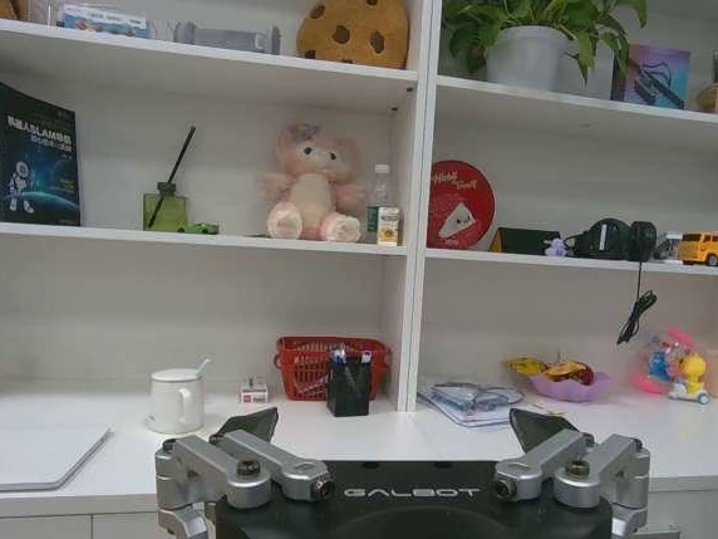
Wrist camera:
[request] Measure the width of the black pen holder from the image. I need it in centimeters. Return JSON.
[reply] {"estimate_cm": 8.4}
